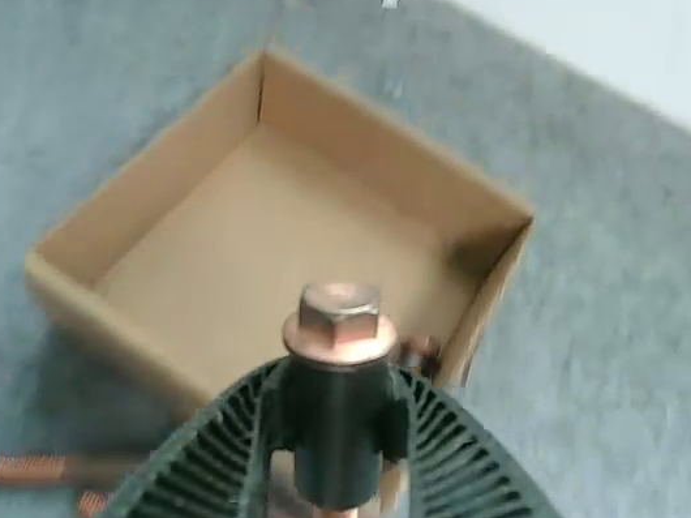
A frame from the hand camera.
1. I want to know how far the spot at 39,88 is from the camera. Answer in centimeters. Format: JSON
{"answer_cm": 31.3}
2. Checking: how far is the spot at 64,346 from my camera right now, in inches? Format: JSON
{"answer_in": 9.8}
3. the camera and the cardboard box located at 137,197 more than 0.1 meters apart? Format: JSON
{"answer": true}
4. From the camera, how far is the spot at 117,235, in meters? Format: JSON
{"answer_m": 0.259}
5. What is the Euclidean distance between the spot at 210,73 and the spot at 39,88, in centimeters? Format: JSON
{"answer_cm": 8.7}
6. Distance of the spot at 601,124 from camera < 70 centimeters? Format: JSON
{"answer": true}
